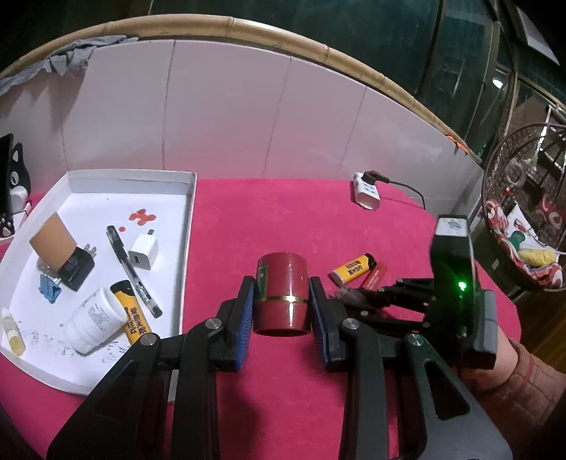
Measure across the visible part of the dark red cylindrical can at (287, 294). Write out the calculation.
Actual span ≈ 2.5 cm
Opposite edges: (258, 294), (309, 294)
Span in the image = 309 − 258 = 51 px
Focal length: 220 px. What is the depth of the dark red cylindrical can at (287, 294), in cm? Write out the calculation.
Distance from the camera = focal length × actual span / span in the image = 220 × 2.5 / 51 = 10.8 cm
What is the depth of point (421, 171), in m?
0.68
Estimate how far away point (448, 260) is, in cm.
9.7
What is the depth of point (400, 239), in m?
0.38
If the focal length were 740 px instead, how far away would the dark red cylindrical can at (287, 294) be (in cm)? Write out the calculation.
Distance from the camera = focal length × actual span / span in the image = 740 × 2.5 / 51 = 36.3 cm
